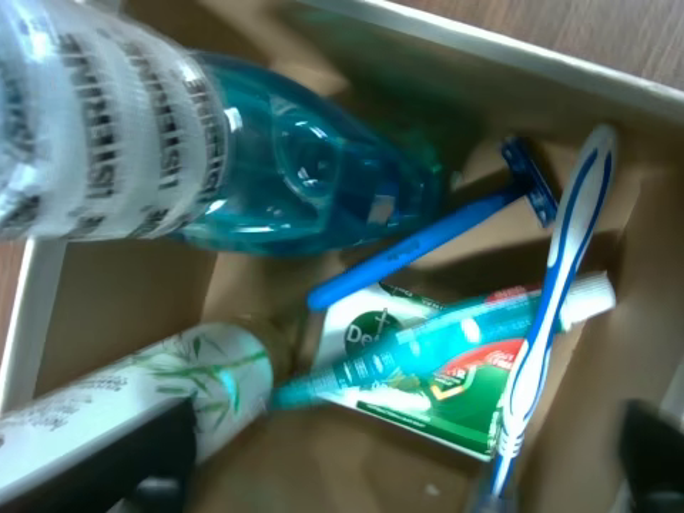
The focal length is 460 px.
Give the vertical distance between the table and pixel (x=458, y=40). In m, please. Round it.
0.10 meters.
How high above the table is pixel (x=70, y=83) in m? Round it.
0.17 meters.
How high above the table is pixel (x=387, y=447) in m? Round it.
0.00 meters.
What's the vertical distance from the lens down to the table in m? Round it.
0.22 meters.
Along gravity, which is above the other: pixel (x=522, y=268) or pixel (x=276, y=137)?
Pixel (x=276, y=137).
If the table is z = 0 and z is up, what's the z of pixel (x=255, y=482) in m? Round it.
0.04 meters.
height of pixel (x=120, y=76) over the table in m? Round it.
0.16 meters.
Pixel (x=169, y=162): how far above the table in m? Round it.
0.16 meters.
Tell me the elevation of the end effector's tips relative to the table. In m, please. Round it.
0.13 meters.
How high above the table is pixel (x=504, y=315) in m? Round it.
0.04 meters.
